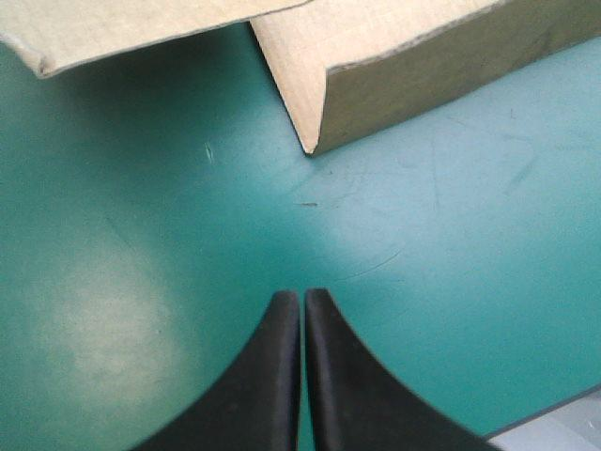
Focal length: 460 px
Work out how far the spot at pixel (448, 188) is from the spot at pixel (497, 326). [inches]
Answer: About 2.6in, straight-line.
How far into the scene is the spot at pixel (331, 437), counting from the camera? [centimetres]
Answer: The camera is 6.1cm from the spot at pixel (331, 437).
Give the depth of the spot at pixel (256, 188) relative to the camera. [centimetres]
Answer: I'd say 20.8cm.
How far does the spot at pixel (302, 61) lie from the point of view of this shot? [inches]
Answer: Somewhere near 8.1in.
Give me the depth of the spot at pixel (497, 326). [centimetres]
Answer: That's 21.0cm.
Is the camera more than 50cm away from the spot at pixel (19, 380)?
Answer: No
